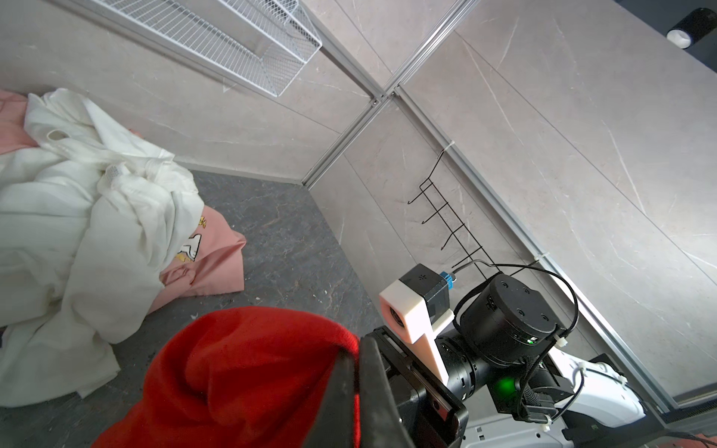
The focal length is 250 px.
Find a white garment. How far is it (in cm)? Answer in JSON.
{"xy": [101, 204], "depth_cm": 32.0}
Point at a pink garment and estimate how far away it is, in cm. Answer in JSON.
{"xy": [205, 271], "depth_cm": 46.8}
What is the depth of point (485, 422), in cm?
41.9
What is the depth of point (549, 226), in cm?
63.7
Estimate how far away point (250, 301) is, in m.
0.519
